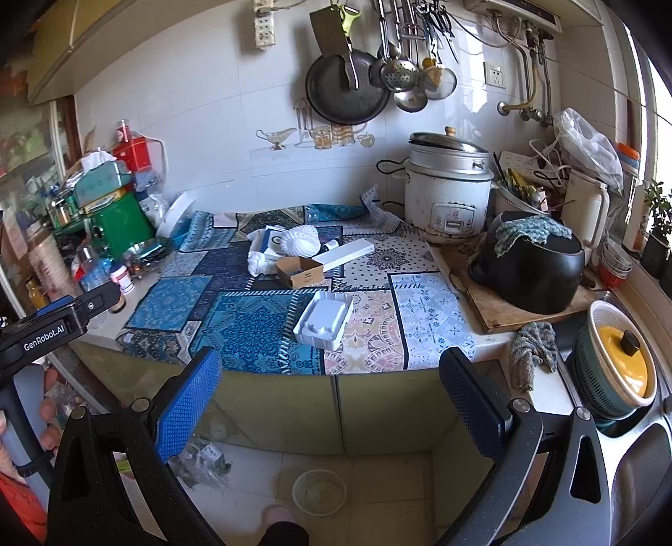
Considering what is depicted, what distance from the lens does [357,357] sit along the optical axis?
401 millimetres

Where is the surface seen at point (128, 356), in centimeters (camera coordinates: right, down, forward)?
(-52.1, 20.5, 50.2)

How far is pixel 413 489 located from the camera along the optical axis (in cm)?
68.7

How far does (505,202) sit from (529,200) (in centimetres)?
7.9

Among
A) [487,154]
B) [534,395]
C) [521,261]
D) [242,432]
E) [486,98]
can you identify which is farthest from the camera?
[242,432]

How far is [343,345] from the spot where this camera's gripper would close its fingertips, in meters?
0.302

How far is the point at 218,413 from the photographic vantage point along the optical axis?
0.654 m

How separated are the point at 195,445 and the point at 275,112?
123.5 cm

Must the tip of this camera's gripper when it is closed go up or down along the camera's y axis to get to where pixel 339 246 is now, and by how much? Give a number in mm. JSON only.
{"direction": "up", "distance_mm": 120}

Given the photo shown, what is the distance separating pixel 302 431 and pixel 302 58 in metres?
1.122

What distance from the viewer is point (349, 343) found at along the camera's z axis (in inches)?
16.67

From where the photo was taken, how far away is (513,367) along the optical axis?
0.329 meters

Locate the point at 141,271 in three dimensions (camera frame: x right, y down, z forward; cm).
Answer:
(-55.7, -1.9, 62.5)

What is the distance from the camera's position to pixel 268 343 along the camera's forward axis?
43.5cm

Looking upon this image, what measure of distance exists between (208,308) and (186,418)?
50.0 cm

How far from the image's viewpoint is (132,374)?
1.852ft

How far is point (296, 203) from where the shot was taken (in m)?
0.846

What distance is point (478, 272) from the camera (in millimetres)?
483

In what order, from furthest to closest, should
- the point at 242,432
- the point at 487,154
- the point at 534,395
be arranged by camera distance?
the point at 242,432 → the point at 487,154 → the point at 534,395

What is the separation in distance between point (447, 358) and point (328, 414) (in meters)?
0.568

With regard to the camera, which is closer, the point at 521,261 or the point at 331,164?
the point at 521,261

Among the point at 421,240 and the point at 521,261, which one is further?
the point at 421,240

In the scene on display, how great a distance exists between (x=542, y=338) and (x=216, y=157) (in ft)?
3.343

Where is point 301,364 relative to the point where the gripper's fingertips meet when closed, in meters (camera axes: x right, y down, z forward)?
(-0.046, 0.107, 0.282)

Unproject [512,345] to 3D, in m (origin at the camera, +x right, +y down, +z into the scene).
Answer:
(0.320, 0.117, 0.358)

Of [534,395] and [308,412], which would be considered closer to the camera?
[534,395]

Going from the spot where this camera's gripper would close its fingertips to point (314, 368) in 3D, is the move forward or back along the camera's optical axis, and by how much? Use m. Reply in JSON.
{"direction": "forward", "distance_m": 0.282}
